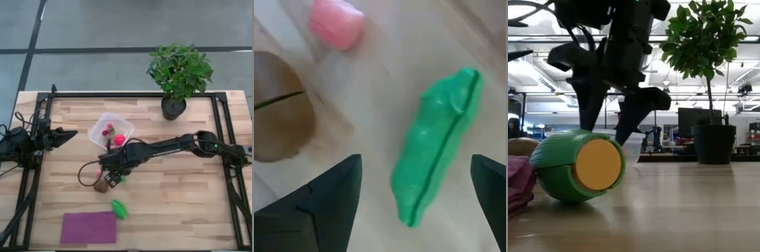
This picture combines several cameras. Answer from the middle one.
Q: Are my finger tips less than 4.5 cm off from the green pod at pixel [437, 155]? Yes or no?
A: yes
